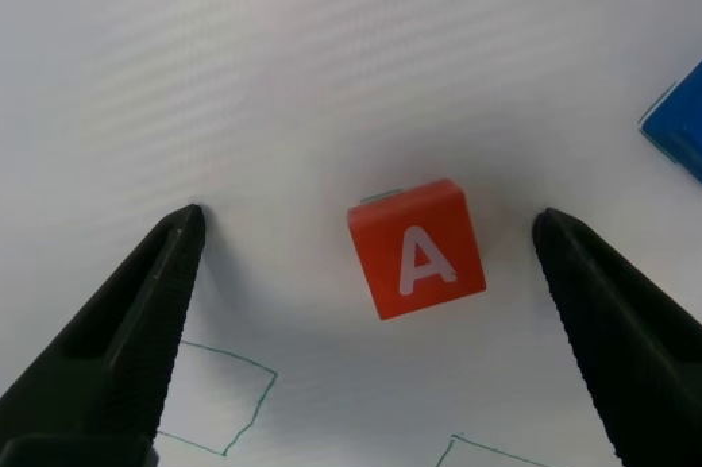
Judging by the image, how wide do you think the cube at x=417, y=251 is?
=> 2.8 cm
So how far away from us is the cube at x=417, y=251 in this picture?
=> 10.9 cm
